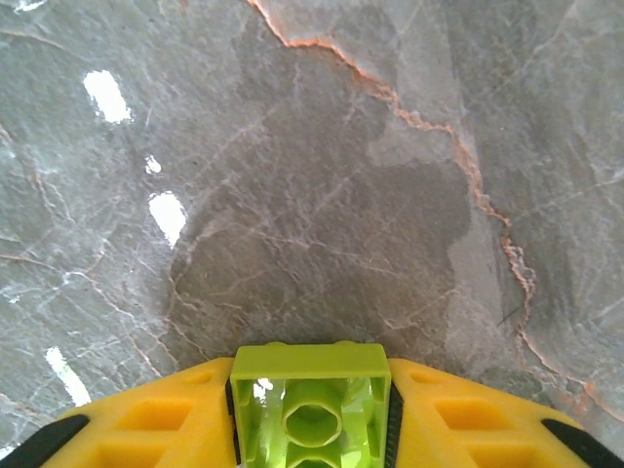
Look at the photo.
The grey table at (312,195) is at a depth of 7.6 cm.
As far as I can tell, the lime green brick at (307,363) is 7.9 cm from the camera.
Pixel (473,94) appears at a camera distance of 6.9 cm.
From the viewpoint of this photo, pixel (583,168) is 7.4 cm away.
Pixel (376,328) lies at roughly 8.7 cm from the camera.
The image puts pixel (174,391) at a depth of 7.1 cm.
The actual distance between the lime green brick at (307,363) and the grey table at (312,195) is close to 3.4 cm.
